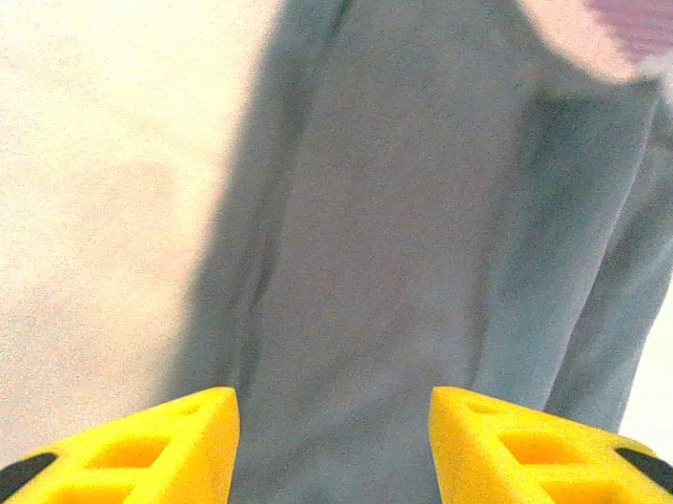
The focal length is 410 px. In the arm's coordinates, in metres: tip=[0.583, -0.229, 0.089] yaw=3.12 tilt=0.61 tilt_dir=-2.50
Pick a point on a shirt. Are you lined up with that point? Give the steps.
Shirt: pixel (421, 264)
Where the gripper would land if lowered straight down: (251, 340)
Offset right in the picture: about 0.073 m
Offset up in the picture: about 0.023 m
Picture right, in the arm's axes = (cos(yaw), sin(yaw)) = (cos(3.12), sin(3.12)) = (-1.000, 0.022)
Picture up, in the arm's axes = (-sin(yaw), cos(yaw)) = (-0.022, -1.000)
Move = offset right * picture right + offset up * picture up = 0.073 * (-1.000, 0.022) + 0.023 * (-0.022, -1.000) = (-0.074, -0.021) m
New position = tip + move = (0.583, -0.229) + (-0.074, -0.021) = (0.509, -0.250) m
Length of the move = sqrt((-0.074)^2 + (-0.021)^2) = 0.077 m
Lined up (within 0.02 m)? 0.077 >= 0.02, so no
